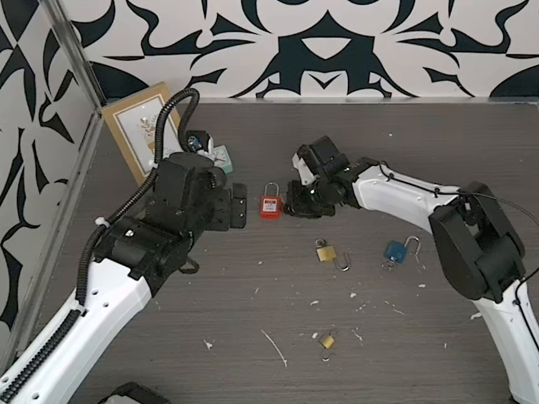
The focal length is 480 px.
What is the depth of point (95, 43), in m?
1.156
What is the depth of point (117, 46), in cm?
115.9
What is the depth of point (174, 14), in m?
1.089
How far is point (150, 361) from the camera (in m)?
0.837
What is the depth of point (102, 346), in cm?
48.1
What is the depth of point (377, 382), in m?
0.816
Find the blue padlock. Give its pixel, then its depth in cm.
(396, 251), 96.4 cm
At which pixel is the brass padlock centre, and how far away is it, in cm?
(326, 254), 96.2 cm
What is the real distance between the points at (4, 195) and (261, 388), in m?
0.601
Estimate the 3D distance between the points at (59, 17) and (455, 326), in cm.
104.2
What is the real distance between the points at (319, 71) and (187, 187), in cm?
72.5
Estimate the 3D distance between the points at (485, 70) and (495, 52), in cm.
6.0
